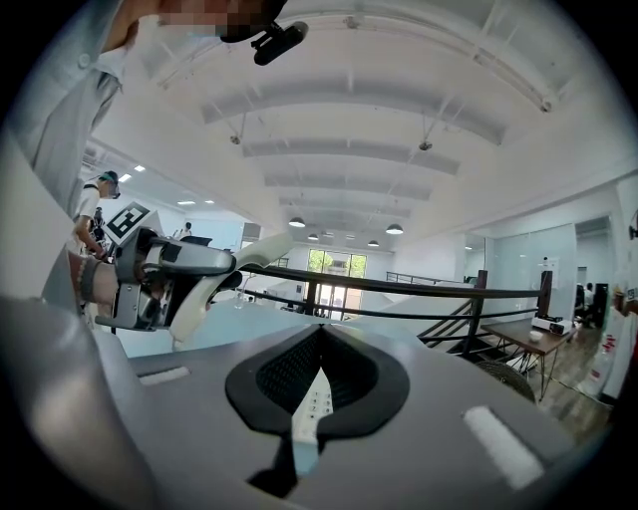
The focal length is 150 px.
which farther pixel (233, 166) or pixel (417, 141) = pixel (233, 166)
pixel (317, 232) camera range (metres) = 7.18
viewer distance to pixel (422, 242) (metres) = 4.83
pixel (442, 162) observed depth (metres) = 2.72
closer to camera (pixel (350, 169) vs pixel (384, 150)) = pixel (384, 150)
straight-line distance pixel (233, 166) to pixel (442, 162) (metres) = 5.49
